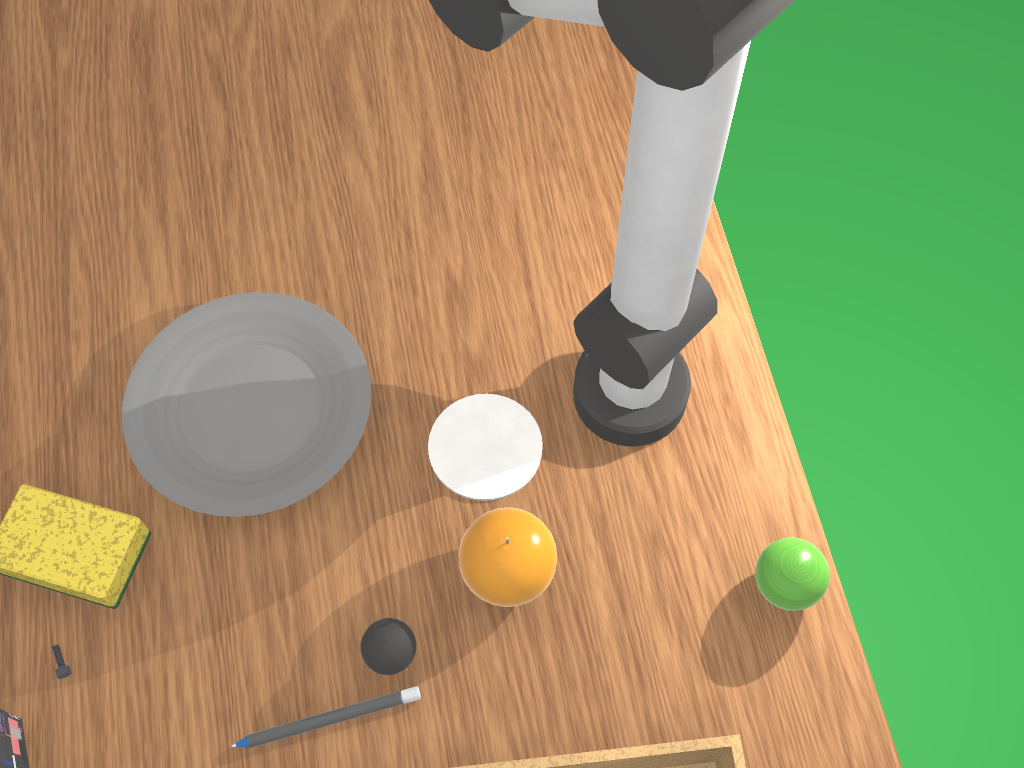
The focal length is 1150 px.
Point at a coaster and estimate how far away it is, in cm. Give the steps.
Position in the image: (485, 447)
Opposite edges: (428, 447), (542, 447)
Size in the image = 542 - 428 = 114 px
Real size ≈ 9.7 cm
Distance from the camera = focal length × real size / size in the image = 1150 × 9.7 / 114 = 97.9 cm
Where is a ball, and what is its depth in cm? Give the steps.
Position in the image: (792, 574)
Opposite edges: (766, 548), (818, 600)
Size in the image = √((818 - 766)² + (600 - 548)²) = 74 px
Real size ≈ 5.5 cm
Distance from the camera = focal length × real size / size in the image = 1150 × 5.5 / 74 = 85.5 cm
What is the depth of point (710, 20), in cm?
53.7
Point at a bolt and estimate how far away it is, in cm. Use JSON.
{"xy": [60, 662], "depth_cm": 89.4}
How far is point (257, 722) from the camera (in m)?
0.882
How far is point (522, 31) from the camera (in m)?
1.188
